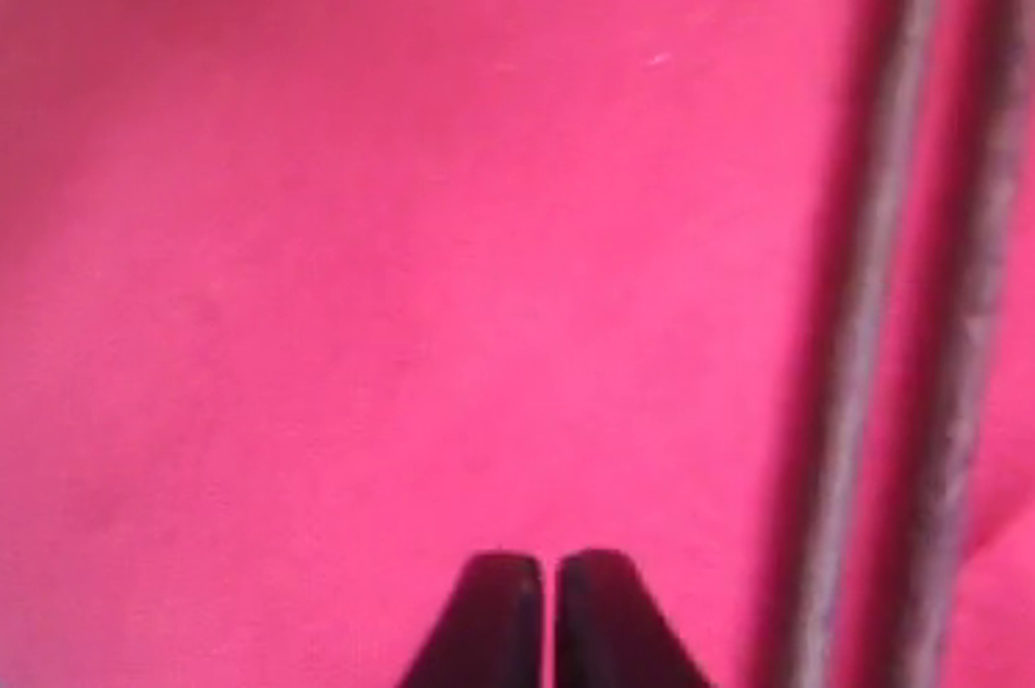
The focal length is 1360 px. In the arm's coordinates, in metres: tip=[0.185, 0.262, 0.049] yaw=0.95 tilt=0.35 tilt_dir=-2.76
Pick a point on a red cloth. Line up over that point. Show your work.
Red cloth: at (253, 117)
Where the gripper would land: (668, 447)
Gap right in the picture ≈ -0.061 m
Gap up in the picture ≈ 0.040 m
Picture right, in the arm's axes = (cos(yaw), sin(yaw)) = (cos(0.95), sin(0.95)) = (0.582, 0.813)
Picture up, in the arm's axes = (-sin(yaw), cos(yaw)) = (-0.813, 0.582)
Move = gap right × picture right + gap up × picture up = -0.061 × (0.582, 0.813) + 0.040 × (-0.813, 0.582) = (-0.068, -0.026) m
Goal = tip + move = (0.185, 0.262) + (-0.068, -0.026) = (0.117, 0.236) m
Length of the move = √((-0.068)² + (-0.026)²) = 0.073 m
Lined up before the move (within 0.02 m)? 0.073 ≥ 0.02, so no
